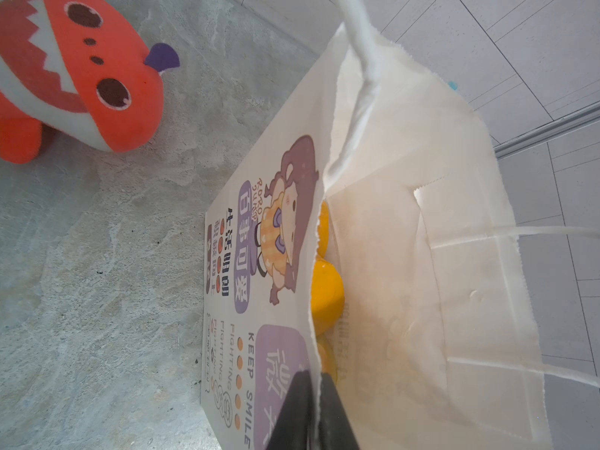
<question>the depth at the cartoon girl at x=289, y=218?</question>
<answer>111 mm.</answer>
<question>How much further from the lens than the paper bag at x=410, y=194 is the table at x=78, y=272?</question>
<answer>38 mm.</answer>
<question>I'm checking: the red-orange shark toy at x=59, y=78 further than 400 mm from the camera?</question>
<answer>No.</answer>
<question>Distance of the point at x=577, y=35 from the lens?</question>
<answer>465 mm.</answer>
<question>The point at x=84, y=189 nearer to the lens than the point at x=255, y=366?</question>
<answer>No.</answer>
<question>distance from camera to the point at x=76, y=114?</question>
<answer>220 mm.</answer>
